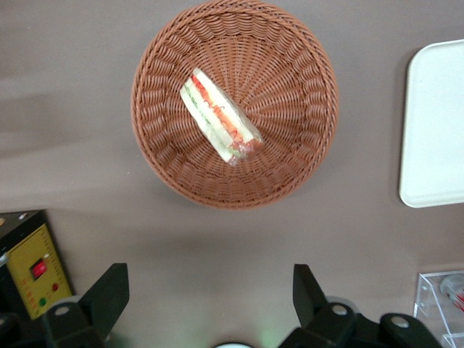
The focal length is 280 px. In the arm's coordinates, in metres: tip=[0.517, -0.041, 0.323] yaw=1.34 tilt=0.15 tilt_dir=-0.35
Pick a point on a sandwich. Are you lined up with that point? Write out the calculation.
Sandwich: pixel (220, 116)
Where the gripper would land: (228, 148)
Gap right in the picture ~ -0.007 m
Gap up in the picture ~ 0.063 m
Picture right, in the arm's axes = (cos(yaw), sin(yaw)) = (cos(1.34), sin(1.34)) = (0.229, 0.973)
Picture up, in the arm's axes = (-sin(yaw), cos(yaw)) = (-0.973, 0.229)
Move = gap right * picture right + gap up * picture up = -0.007 * (0.229, 0.973) + 0.063 * (-0.973, 0.229) = (-0.063, 0.008) m
New position = tip + move = (0.517, -0.041) + (-0.063, 0.008) = (0.454, -0.033) m
Length of the move = sqrt((-0.063)**2 + 0.008**2) = 0.064 m
Lined up (within 0.02 m)? 0.064 >= 0.02, so no
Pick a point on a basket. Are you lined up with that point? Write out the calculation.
Basket: pixel (291, 72)
Where the gripper would land: (228, 148)
Gap right in the picture ~ 0.096 m
Gap up in the picture ~ 0.119 m
Picture right, in the arm's axes = (cos(yaw), sin(yaw)) = (cos(1.34), sin(1.34)) = (0.229, 0.973)
Picture up, in the arm's axes = (-sin(yaw), cos(yaw)) = (-0.973, 0.229)
Move = gap right * picture right + gap up * picture up = 0.096 * (0.229, 0.973) + 0.119 * (-0.973, 0.229) = (-0.094, 0.121) m
New position = tip + move = (0.517, -0.041) + (-0.094, 0.121) = (0.423, 0.080) m
Length of the move = sqrt((-0.094)**2 + 0.121**2) = 0.153 m
Lined up (within 0.02 m)? 0.153 >= 0.02, so no
